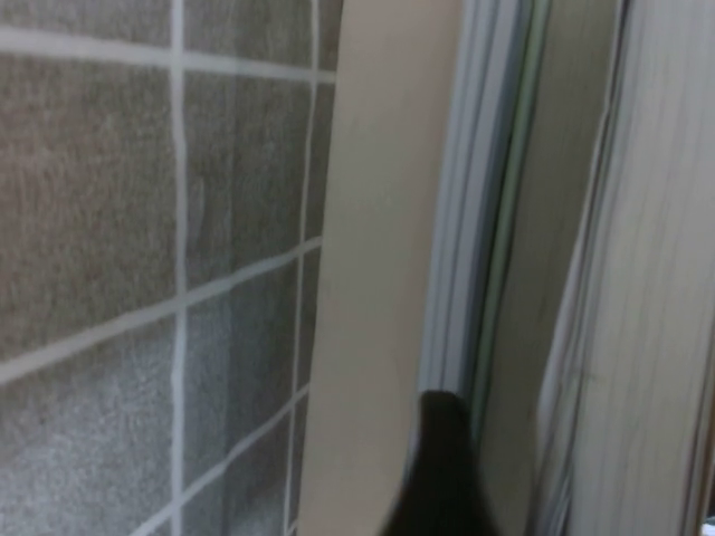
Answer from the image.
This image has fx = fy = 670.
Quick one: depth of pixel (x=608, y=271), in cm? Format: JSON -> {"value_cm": 12.4}
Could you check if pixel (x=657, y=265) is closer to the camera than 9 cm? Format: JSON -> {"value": false}
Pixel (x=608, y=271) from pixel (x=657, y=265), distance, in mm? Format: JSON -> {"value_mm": 9}
